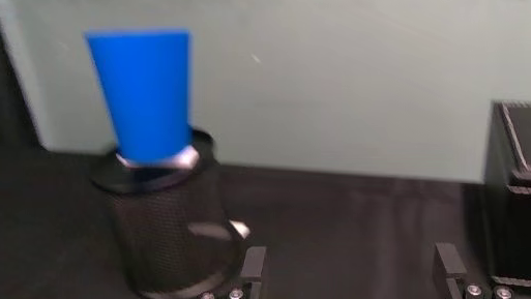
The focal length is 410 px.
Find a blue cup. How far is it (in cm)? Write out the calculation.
Pixel: (142, 65)
Endpoints: (137, 30), (140, 163)
Span in pixels = √((140 - 137)² + (163 - 30)²) = 133 px
True span ≈ 8.4 cm
Distance from the camera = focal length × true span / span in pixels = 410 × 8.4 / 133 = 25.9 cm
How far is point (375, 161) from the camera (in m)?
0.766
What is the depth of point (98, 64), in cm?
24.2
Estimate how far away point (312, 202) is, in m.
0.390
